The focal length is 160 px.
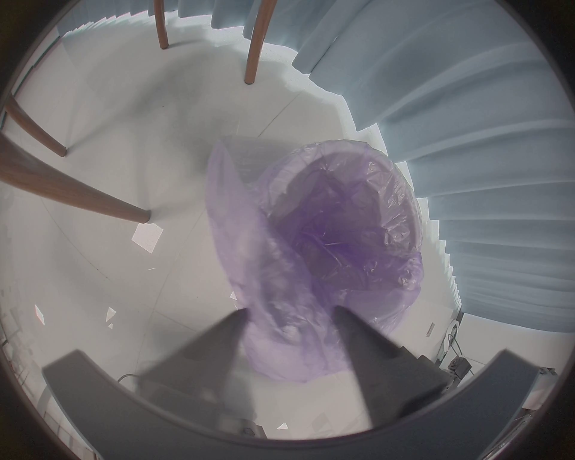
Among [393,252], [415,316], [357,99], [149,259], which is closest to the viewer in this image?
[393,252]

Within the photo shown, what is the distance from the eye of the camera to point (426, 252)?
640 mm

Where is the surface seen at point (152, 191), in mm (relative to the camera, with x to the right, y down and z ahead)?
(-283, -81, 255)

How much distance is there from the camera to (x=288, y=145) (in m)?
0.36

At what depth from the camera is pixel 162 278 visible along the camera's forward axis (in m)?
0.27

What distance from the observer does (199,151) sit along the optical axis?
0.29 meters

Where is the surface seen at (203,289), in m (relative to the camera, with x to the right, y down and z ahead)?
(-0.181, 0.129, 0.299)

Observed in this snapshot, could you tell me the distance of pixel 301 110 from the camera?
1.229 feet

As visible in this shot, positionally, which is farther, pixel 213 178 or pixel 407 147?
pixel 407 147

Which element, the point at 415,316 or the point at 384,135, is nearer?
the point at 384,135

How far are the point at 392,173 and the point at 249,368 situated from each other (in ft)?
1.74

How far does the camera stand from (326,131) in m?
0.40

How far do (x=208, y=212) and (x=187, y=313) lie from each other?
0.754 ft

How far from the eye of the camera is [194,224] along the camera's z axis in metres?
0.29

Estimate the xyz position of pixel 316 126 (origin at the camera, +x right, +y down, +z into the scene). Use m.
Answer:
(0.085, -0.300, 0.392)

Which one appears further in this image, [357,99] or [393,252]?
[357,99]

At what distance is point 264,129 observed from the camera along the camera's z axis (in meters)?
0.34

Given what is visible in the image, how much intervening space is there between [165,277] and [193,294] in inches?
2.86

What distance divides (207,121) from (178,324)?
1.542ft

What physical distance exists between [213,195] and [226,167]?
0.07 metres

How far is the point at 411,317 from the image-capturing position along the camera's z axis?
2.030ft

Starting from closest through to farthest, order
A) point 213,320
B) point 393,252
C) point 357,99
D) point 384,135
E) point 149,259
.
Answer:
point 393,252 → point 149,259 → point 213,320 → point 357,99 → point 384,135

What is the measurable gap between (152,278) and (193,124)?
13.93 inches
